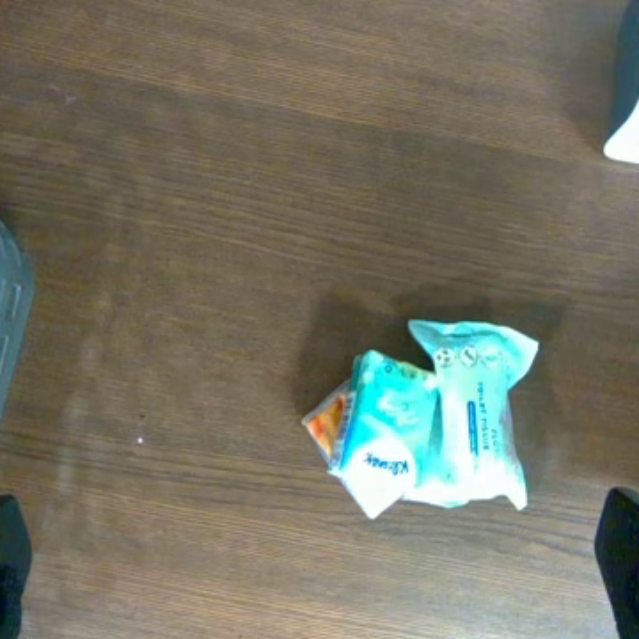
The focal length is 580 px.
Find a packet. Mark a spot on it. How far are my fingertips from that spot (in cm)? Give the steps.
Where the fingertips would meet: at (310, 524), depth ≈ 9.5 cm
Packet: at (483, 354), depth ≈ 35.1 cm
Forward = object depth − fingertip depth = 35.1 − 9.5 = 25.6 cm
Right of the fingertips ≈ 10.3 cm
Down from the fingertips ≈ -1.3 cm
Distance = √(forward² + right² + down²) = √(25.6² + 10.3² + (-1.3)²) = 27.6 cm
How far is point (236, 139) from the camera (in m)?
0.402
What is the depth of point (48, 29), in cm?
40.6
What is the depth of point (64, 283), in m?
0.391
